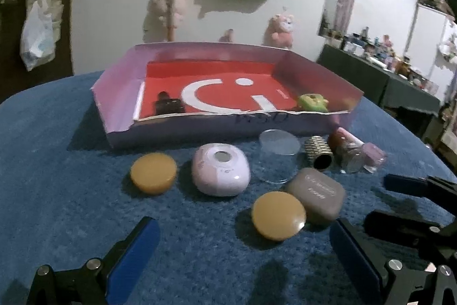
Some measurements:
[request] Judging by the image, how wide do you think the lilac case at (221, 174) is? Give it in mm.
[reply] Around 46 mm.
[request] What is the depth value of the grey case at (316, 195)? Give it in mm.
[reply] Around 155 mm.
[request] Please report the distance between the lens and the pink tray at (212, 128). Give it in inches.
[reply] Around 7.8 in.
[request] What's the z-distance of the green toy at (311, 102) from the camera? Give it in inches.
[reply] Around 10.6 in.
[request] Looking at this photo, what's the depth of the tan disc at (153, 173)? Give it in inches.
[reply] Around 5.9 in.
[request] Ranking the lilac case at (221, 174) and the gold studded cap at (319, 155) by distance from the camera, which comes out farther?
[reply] The gold studded cap.
